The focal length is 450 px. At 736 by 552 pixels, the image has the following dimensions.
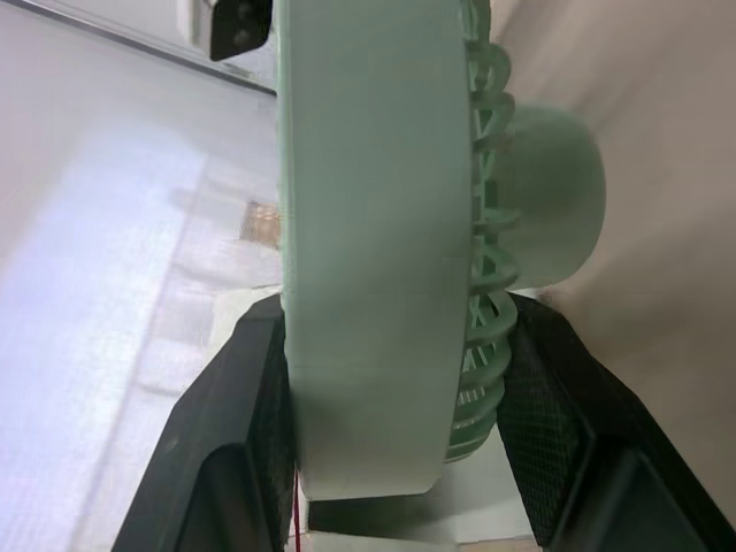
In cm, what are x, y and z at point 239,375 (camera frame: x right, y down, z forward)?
(-1.8, 1.4, 6.3)

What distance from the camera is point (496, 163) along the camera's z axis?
0.216ft

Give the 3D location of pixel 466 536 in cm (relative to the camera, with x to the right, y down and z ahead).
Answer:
(4.7, 12.7, 21.7)

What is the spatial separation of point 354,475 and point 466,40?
68 millimetres

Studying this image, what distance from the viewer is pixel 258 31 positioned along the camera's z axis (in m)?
0.235

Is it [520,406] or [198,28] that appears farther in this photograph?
[198,28]

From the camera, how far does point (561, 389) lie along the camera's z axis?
62 mm

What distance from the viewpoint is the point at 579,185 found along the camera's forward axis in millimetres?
109

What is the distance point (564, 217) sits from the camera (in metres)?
0.110

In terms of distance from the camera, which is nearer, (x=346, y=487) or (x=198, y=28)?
(x=346, y=487)

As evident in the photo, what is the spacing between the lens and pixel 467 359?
72 millimetres

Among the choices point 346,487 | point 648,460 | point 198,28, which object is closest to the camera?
point 648,460

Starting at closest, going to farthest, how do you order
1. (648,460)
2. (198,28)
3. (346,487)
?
(648,460) < (346,487) < (198,28)

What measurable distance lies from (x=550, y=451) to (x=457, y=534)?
0.191m

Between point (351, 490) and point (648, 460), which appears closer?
point (648, 460)

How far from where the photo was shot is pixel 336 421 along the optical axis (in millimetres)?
68

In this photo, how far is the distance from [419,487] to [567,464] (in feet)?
0.091

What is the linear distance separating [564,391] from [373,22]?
5.5cm

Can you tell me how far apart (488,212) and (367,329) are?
2.4cm

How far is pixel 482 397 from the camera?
0.075 meters

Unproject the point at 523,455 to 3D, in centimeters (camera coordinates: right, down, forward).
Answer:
(2.5, 3.0, 7.4)

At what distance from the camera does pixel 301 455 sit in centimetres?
7.1

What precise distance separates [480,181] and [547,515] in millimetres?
49
